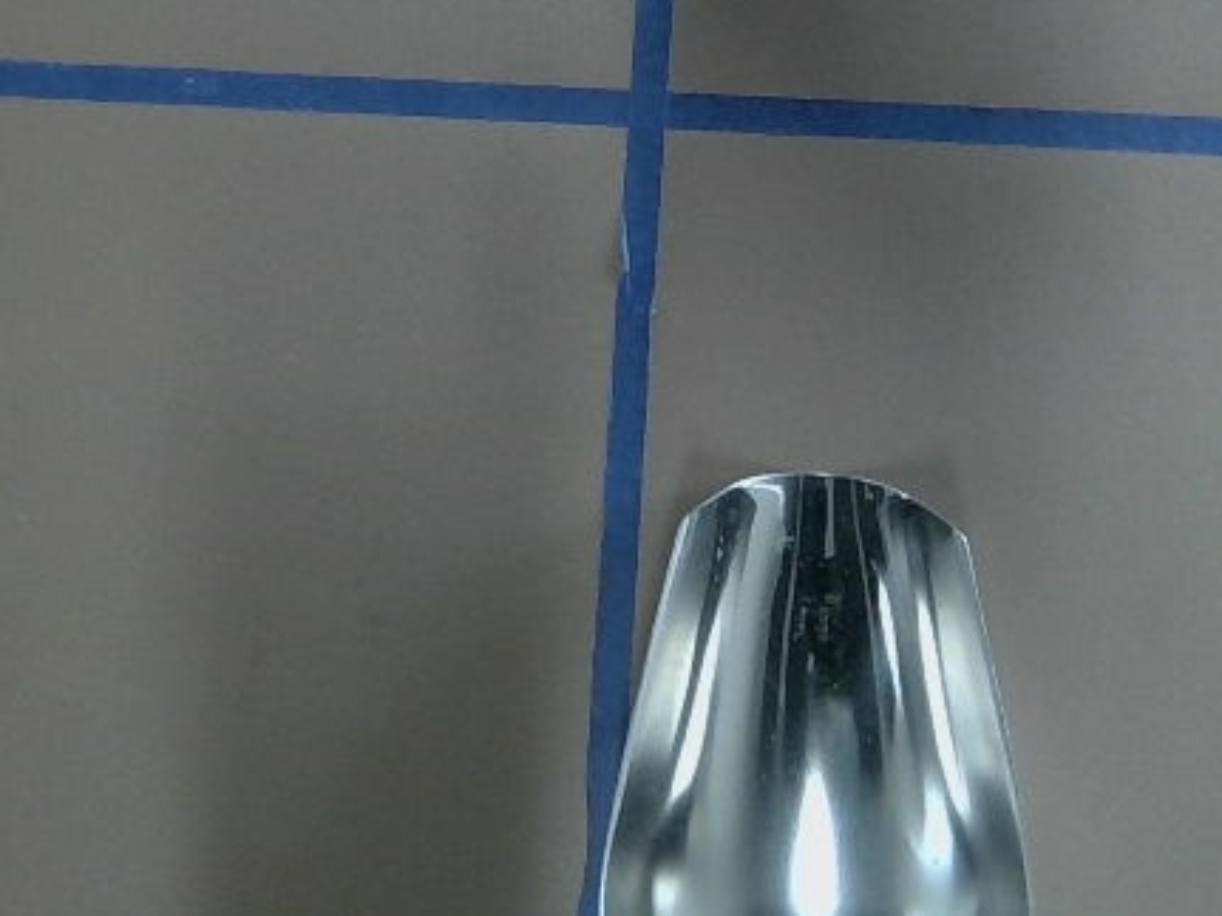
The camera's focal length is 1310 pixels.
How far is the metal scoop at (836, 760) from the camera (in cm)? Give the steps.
Real size ≈ 9.6 cm
Edges: (625, 760), (1007, 760)
Size in pixels = 1007 - 625 = 382 px
Depth = focal length * real size / size in pixels = 1310 * 9.6 / 382 = 32.9 cm
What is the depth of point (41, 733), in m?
0.35
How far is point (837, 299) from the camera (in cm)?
35.0
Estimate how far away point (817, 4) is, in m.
0.36
